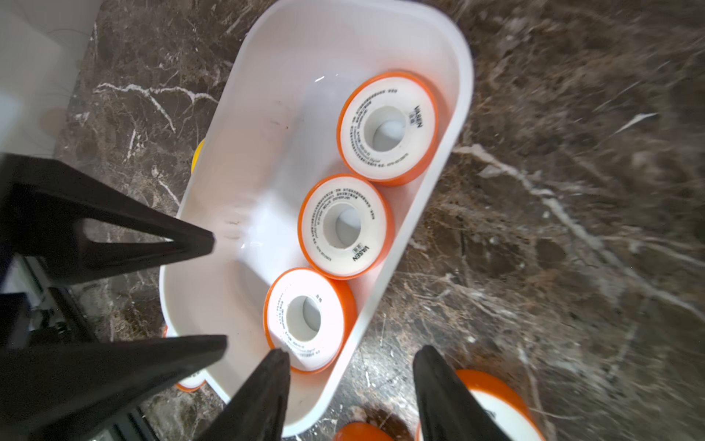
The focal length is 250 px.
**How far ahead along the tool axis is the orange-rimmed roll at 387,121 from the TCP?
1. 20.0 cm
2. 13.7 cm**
2. 13.7 cm

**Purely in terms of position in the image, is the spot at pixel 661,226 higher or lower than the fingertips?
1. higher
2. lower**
1. higher

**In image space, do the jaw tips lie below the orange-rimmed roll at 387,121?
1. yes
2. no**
1. yes

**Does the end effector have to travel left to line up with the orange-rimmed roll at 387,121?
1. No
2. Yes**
1. No

